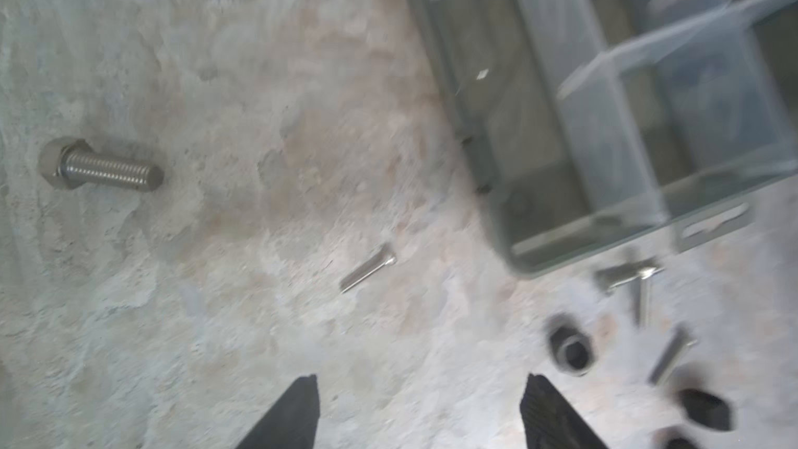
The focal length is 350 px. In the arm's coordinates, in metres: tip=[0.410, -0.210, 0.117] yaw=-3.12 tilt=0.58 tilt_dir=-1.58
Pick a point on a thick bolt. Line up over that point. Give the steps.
Thick bolt: at (70, 166)
Where the gripper would land: (415, 310)
Error right in the picture ≈ -0.186 m
Error up in the picture ≈ 0.075 m
Picture right, in the arm's axes = (cos(yaw), sin(yaw)) = (cos(-3.12), sin(-3.12)) = (-1.000, -0.022)
Picture up, in the arm's axes = (-sin(yaw), cos(yaw)) = (0.022, -1.000)
Move = error right · picture right + error up · picture up = -0.186 · (-1.000, -0.022) + 0.075 · (0.022, -1.000) = (0.188, -0.071) m
Target = tip + move = (0.410, -0.210) + (0.188, -0.071) = (0.598, -0.281) m
Distance to move = √(0.188² + (-0.071)²) = 0.201 m
Lined up already (within 0.02 m)? 0.201 ≥ 0.02, so no
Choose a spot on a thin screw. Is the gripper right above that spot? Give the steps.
Thin screw: at (683, 340)
Where the gripper would land: (415, 310)
Error right in the picture ≈ 0.155 m
Error up in the picture ≈ -0.018 m
Picture right, in the arm's axes = (cos(yaw), sin(yaw)) = (cos(-3.12), sin(-3.12)) = (-1.000, -0.022)
Picture up, in the arm's axes = (-sin(yaw), cos(yaw)) = (0.022, -1.000)
Move = error right · picture right + error up · picture up = 0.155 · (-1.000, -0.022) + (-0.018) · (0.022, -1.000) = (-0.155, 0.015) m
Target = tip + move = (0.410, -0.210) + (-0.155, 0.015) = (0.255, -0.195) m
Distance to move = √((-0.155)² + 0.015²) = 0.156 m
Lined up (within 0.02 m)? 0.156 ≥ 0.02, so no
